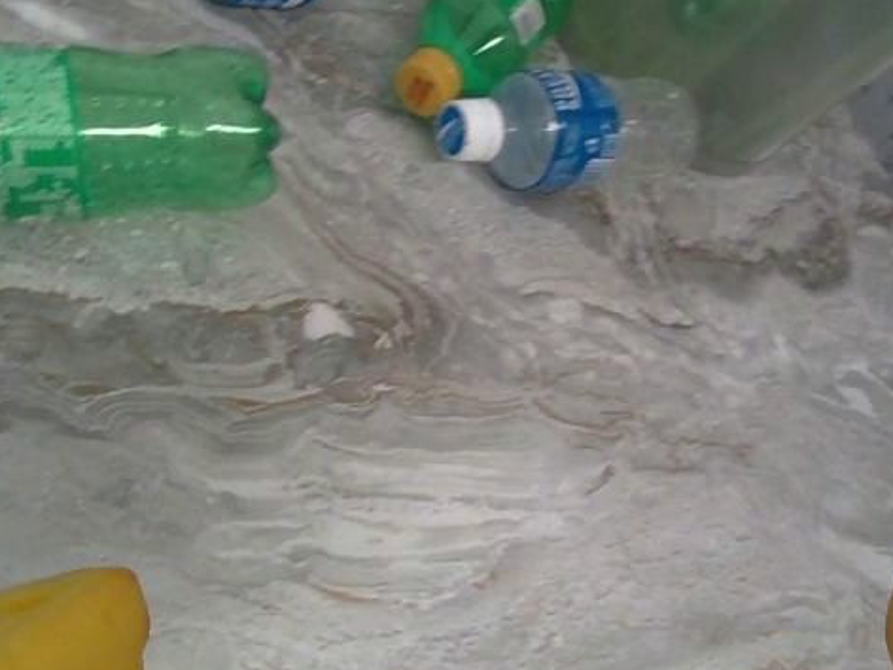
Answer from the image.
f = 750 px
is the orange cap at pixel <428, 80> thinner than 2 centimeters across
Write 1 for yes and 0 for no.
0
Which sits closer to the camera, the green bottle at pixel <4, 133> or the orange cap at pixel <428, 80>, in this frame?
The green bottle.
